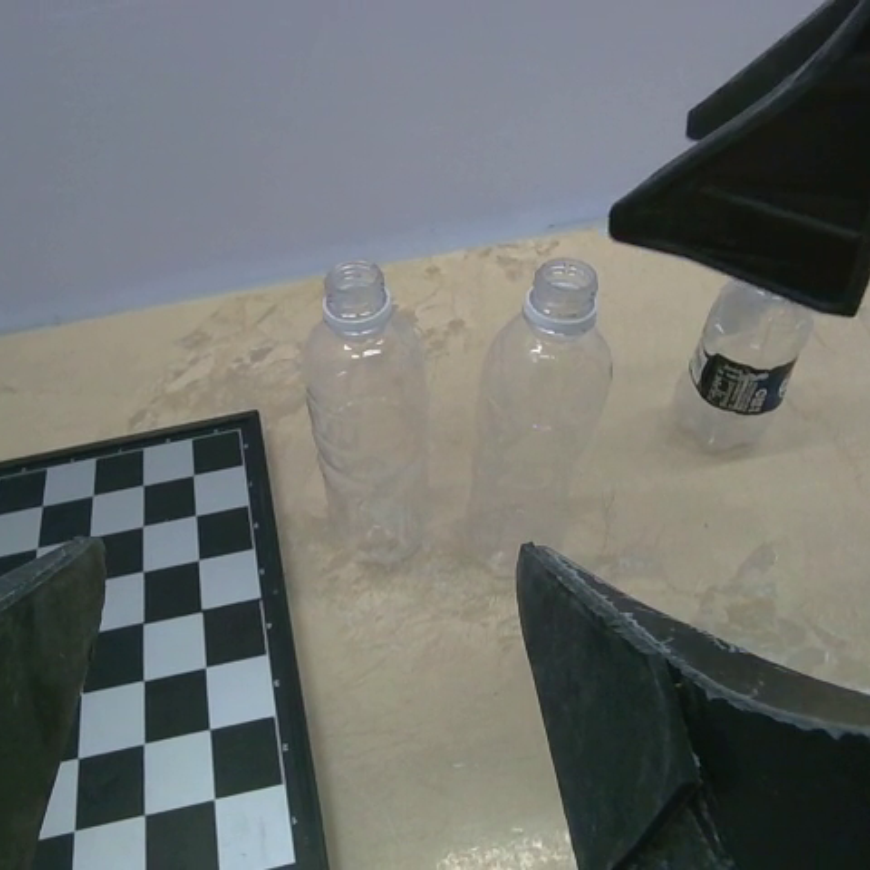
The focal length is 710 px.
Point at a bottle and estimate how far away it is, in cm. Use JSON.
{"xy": [363, 367], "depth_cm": 33.5}
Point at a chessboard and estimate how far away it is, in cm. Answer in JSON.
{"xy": [185, 771], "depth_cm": 36.3}
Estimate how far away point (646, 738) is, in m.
0.086
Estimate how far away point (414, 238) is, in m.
0.688
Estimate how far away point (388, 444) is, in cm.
36.6
